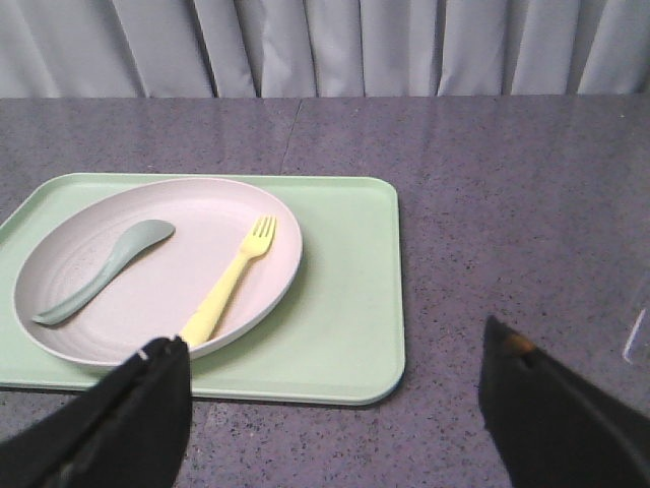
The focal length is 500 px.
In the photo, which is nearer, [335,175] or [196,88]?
[335,175]

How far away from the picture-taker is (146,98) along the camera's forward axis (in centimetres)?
74.2

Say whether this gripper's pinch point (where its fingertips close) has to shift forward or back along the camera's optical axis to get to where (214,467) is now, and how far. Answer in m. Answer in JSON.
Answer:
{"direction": "forward", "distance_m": 0.184}

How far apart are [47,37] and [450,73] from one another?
1.888 ft

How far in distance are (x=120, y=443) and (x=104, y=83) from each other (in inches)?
30.74

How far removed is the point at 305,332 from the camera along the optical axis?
0.376m

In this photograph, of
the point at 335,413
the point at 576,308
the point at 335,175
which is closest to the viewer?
the point at 335,413

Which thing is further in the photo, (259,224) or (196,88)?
(196,88)

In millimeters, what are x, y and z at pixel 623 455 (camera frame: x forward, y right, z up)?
(66, 39, -29)

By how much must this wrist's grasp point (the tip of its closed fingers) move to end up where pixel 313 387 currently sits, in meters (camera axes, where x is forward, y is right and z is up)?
(0.222, -0.009, -0.073)

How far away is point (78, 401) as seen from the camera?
0.085 metres

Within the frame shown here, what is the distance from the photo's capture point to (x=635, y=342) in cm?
36.0

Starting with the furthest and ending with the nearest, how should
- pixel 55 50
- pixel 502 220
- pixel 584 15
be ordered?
pixel 55 50 → pixel 584 15 → pixel 502 220

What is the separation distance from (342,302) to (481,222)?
0.170 m

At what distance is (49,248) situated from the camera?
1.408ft

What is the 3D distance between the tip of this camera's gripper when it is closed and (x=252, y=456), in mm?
219

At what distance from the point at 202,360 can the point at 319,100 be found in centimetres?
46.0

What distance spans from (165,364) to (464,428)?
26.3cm

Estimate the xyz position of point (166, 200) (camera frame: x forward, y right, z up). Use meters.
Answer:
(0.495, -0.154, 0.031)

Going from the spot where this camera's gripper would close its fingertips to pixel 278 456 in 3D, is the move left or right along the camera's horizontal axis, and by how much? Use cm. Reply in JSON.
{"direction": "left", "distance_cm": 2.9}

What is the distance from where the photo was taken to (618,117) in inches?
24.92

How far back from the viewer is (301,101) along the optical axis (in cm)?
71.4

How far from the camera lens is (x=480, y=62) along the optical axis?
2.286ft

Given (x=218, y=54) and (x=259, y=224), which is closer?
(x=259, y=224)

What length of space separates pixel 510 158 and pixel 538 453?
52.5 centimetres

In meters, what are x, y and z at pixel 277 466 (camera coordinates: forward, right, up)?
(0.300, -0.026, -0.139)

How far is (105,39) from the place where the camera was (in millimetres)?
716
